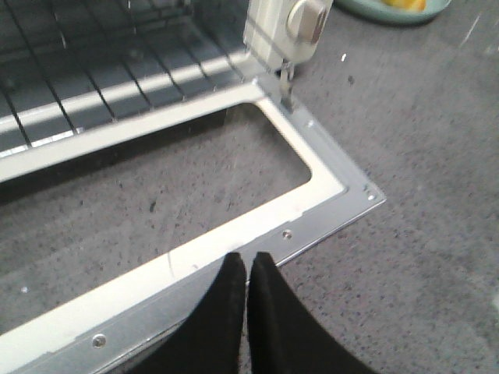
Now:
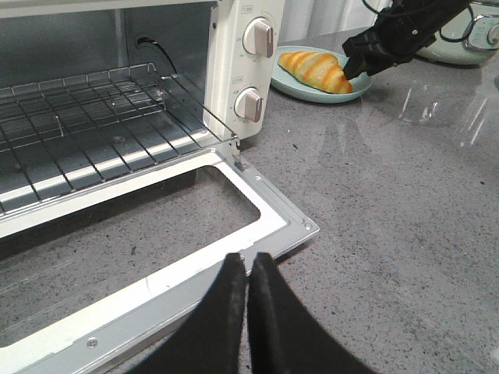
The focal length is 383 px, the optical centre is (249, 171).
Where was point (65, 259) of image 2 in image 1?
[69, 212]
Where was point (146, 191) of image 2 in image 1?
[168, 131]
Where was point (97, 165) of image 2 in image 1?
[104, 93]
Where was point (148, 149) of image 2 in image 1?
[172, 74]
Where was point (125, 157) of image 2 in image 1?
[142, 83]
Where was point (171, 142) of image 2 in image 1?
[202, 65]
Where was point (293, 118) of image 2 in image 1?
[348, 40]
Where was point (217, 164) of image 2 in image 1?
[259, 100]
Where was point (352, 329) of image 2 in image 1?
[413, 328]
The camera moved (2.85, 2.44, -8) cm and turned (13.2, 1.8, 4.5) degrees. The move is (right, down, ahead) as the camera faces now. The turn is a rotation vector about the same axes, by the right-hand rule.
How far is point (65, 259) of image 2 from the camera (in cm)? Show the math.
Match in image 1: (69, 212)
Lens distortion: small
Corrected for the turn = (69, 212) rotated by (-13.2, -1.8, -4.5) degrees = (51, 323)
Shift in y = 323 - 259 = 64 px
Pixels from centre = 323 - 171 = 152 px
Depth = (focal length * move down - pixels from centre * move ahead) / shift = (383 * 2.44 - 152 * (-8)) / 64 = (934.52 - (-1216)) / 64 = 2150.52 / 64 = 33.6 cm
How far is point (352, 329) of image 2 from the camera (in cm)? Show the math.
Match in image 1: (413, 328)
Lens distortion: small
Corrected for the turn = (413, 328) rotated by (-13.2, -1.8, -4.5) degrees = (436, 425)
Shift in y = 425 - 329 = 96 px
Pixels from centre = 425 - 171 = 254 px
Depth = (focal length * move down - pixels from centre * move ahead) / shift = (383 * 2.44 - 254 * (-8)) / 96 = (934.52 - (-2032)) / 96 = 2966.52 / 96 = 30.9 cm
